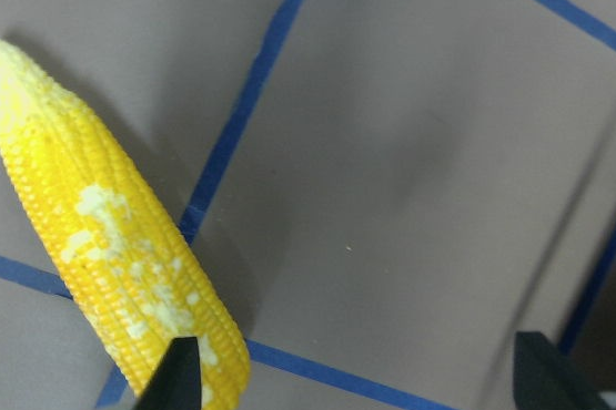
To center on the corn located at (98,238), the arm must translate left.
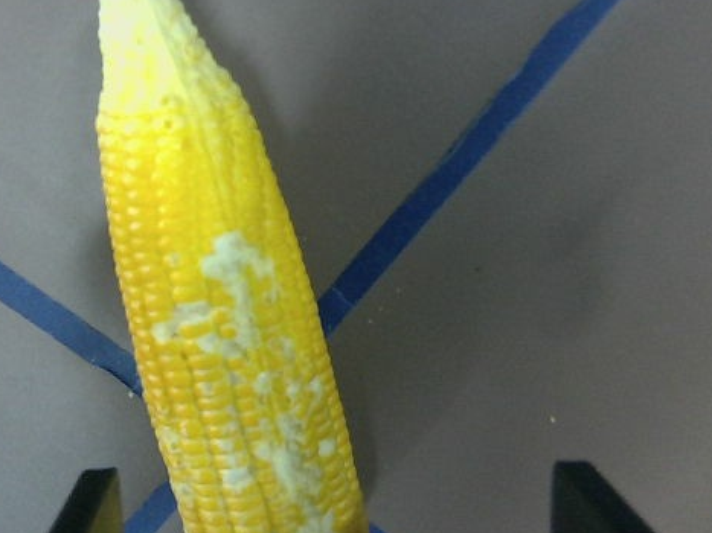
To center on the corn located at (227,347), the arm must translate left.
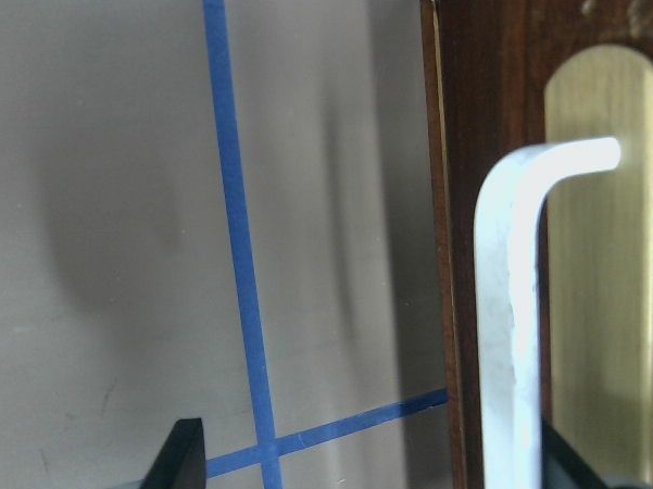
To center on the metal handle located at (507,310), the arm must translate right.
